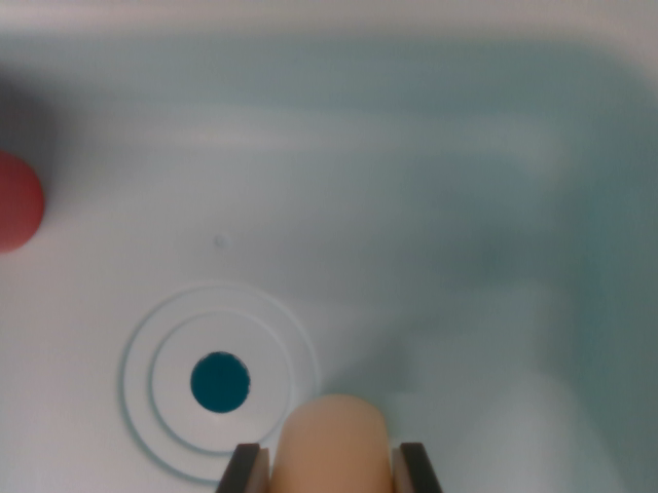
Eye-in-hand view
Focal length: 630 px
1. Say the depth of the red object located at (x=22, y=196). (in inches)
around 6.9 in
